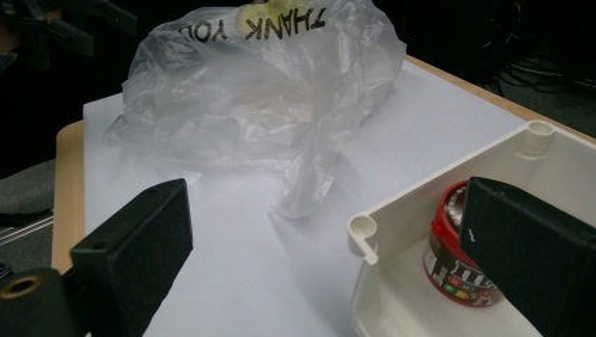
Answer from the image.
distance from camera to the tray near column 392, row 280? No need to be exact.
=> Its depth is about 25 cm.
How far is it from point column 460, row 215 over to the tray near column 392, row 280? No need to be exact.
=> Roughly 8 cm.
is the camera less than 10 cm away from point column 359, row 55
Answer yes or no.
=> no
